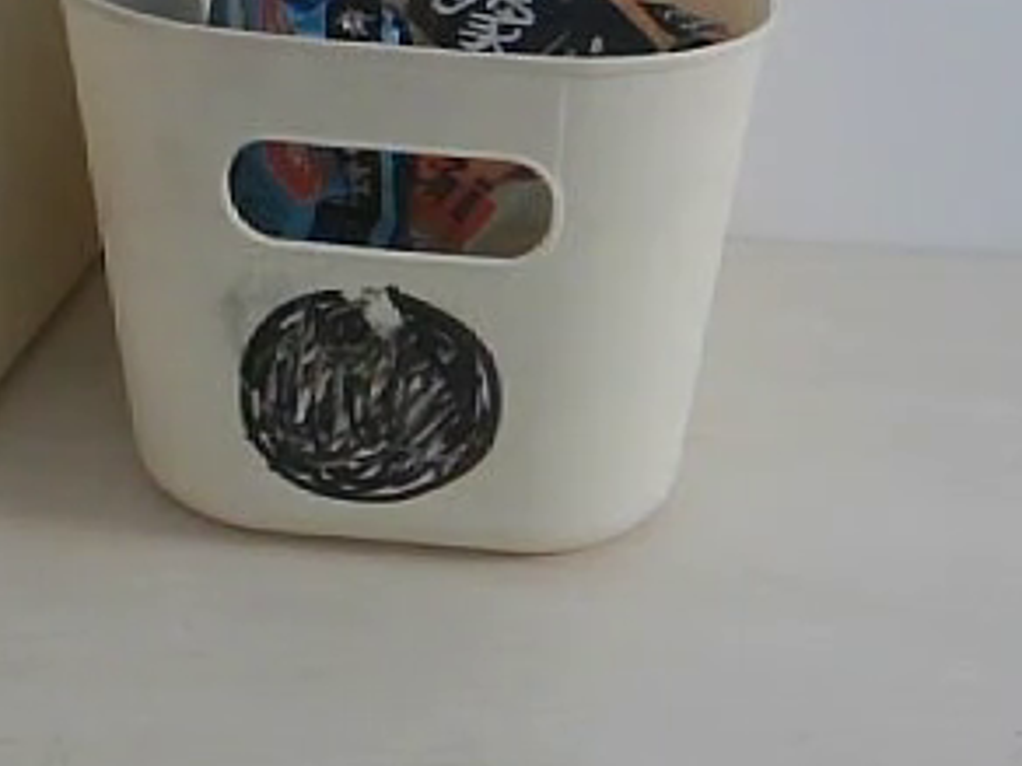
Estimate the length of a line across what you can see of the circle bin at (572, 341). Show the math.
True span ~ 15.7 cm
Edge pixels: (99, 194), (733, 194)
Apparent span = 733 - 99 = 634 px
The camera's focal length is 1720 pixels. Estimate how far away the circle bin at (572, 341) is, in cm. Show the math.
Depth = focal length * true span / apparent span = 1720 * 15.7 / 634 = 42.6 cm
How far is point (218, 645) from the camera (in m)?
0.438
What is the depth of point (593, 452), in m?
0.455
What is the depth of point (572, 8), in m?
0.512
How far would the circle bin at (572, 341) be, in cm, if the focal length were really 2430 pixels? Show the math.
Depth = focal length * true span / apparent span = 2430 * 15.7 / 634 = 60.2 cm
